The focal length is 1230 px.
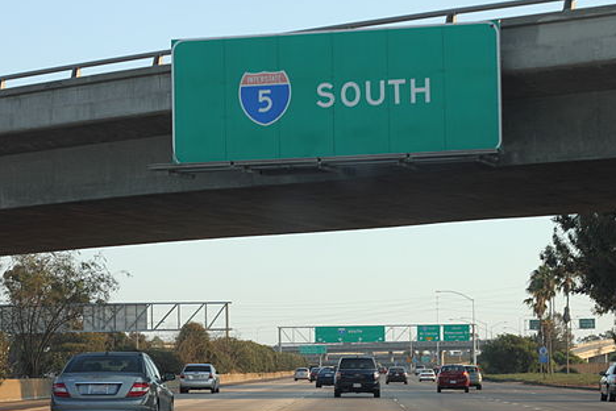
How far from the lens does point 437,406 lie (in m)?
40.0

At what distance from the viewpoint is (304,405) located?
4088 centimetres

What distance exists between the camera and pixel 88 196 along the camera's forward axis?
1163 inches

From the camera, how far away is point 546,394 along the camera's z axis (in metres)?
58.1

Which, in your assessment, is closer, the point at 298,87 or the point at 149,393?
the point at 149,393

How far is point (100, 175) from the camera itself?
29590 millimetres

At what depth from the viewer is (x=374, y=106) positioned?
26.0 m

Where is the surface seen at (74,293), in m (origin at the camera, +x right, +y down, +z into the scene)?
(-12.56, 4.70, 65.86)

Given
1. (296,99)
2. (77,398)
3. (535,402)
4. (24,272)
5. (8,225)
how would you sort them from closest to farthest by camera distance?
(77,398) → (296,99) → (8,225) → (535,402) → (24,272)

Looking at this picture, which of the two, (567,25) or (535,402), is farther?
(535,402)

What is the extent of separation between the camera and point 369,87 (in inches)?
1026

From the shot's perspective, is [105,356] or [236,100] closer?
[105,356]

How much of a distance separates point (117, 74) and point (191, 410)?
41.4ft

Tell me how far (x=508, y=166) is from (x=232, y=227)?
11.6 meters

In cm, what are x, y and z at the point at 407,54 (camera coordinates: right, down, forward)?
(210, -318, 2593)

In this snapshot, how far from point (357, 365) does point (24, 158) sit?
2294 cm

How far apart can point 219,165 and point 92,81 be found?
386 centimetres

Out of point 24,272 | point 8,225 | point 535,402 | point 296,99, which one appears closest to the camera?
point 296,99

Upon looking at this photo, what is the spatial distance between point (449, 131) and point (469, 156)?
2.27 ft

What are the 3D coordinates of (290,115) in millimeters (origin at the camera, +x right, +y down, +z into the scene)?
(-385, -1952, 26558)

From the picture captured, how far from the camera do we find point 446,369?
6299 centimetres

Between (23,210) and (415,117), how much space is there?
36.2ft

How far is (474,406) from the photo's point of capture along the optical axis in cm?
4013
